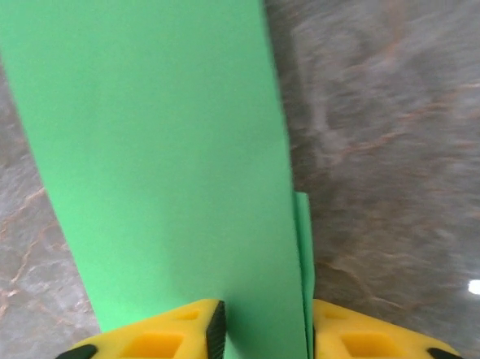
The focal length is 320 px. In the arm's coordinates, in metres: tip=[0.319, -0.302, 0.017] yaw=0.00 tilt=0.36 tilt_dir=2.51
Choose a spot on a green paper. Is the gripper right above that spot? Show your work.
Green paper: at (147, 99)
Going straight down, the gripper lands at: (260, 313)
Offset right in the picture ≈ -0.033 m
Offset up in the picture ≈ 0.062 m
Picture right, in the arm's axes = (cos(yaw), sin(yaw)) = (cos(0.00), sin(0.00)) = (1.000, 0.000)
Picture up, in the arm's axes = (-sin(yaw), cos(yaw)) = (0.000, 1.000)
Move = offset right × picture right + offset up × picture up = -0.033 × (1.000, 0.000) + 0.062 × (0.000, 1.000) = (-0.033, 0.062) m
Target = tip + move = (0.319, -0.302) + (-0.033, 0.062) = (0.286, -0.240) m
Length of the move = √((-0.033)² + 0.062²) = 0.070 m
Lined up (within 0.02 m)? 0.070 ≥ 0.02, so no
